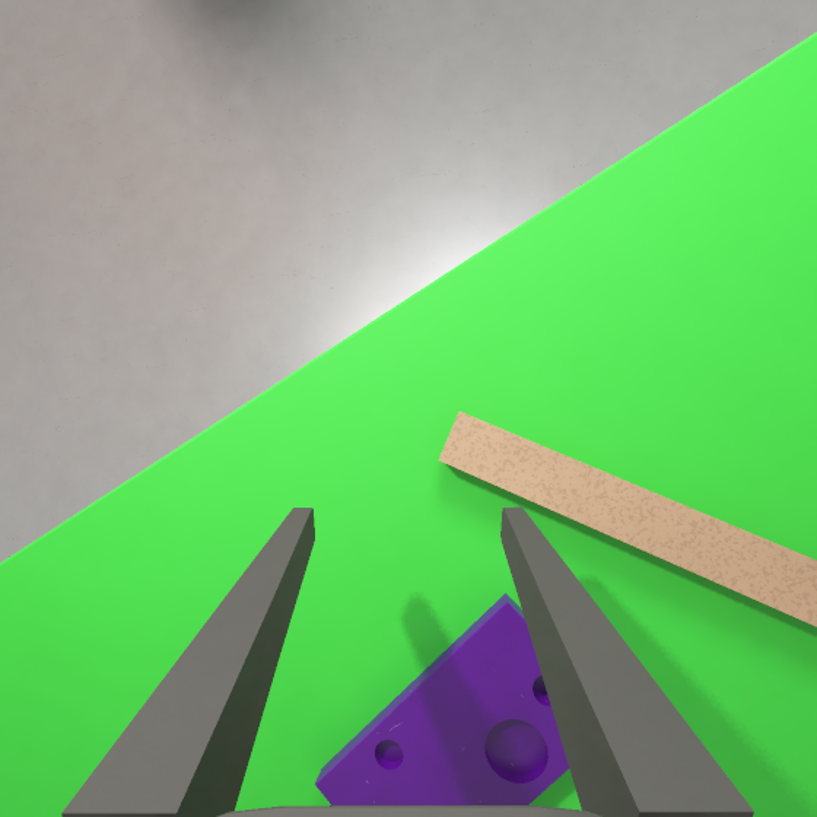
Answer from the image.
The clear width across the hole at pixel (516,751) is 3 centimeters.
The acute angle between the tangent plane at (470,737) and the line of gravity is 90°.
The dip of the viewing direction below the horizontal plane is 81°.
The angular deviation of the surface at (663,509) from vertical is 90°.
